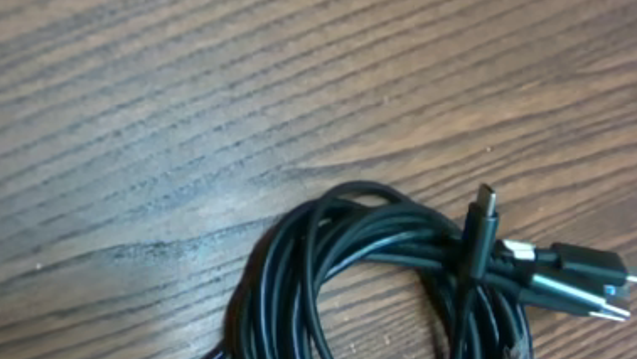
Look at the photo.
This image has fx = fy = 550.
Which of these two is further from the camera: the spot at [251, 154], the spot at [521, 139]?
(A) the spot at [521, 139] (B) the spot at [251, 154]
A
Which of these two is further from the camera: the spot at [366, 46], the spot at [125, 348]?
(A) the spot at [366, 46] (B) the spot at [125, 348]
A
Which of these two is further from the camera: the spot at [44, 9], the spot at [368, 49]?
(A) the spot at [44, 9] (B) the spot at [368, 49]
B
How far away from the viewer does the spot at [594, 292] sit?
(A) 296 mm (B) 182 mm (C) 112 mm (D) 69 mm
B
how far away is the spot at [366, 46] from the spot at [44, 9]
(A) 42 mm (B) 59 mm (C) 83 mm (D) 118 mm
D
